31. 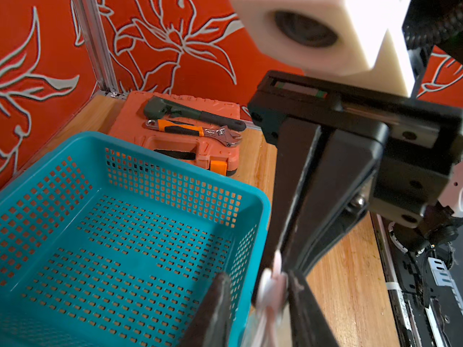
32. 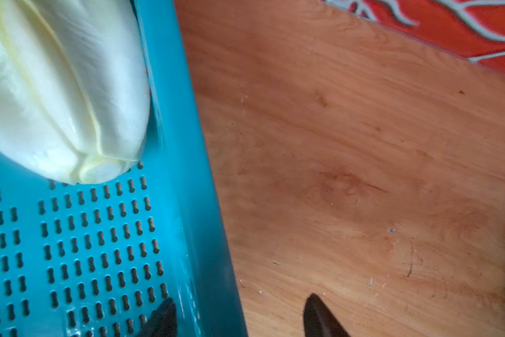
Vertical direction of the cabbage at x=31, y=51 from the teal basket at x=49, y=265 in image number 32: up
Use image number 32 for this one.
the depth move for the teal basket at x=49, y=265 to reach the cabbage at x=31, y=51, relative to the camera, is closer
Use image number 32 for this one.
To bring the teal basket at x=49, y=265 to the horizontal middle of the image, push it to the right.
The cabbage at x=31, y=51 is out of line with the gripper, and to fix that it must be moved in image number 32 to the right.
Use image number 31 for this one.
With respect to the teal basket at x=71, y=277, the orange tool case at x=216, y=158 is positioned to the right in the frame.
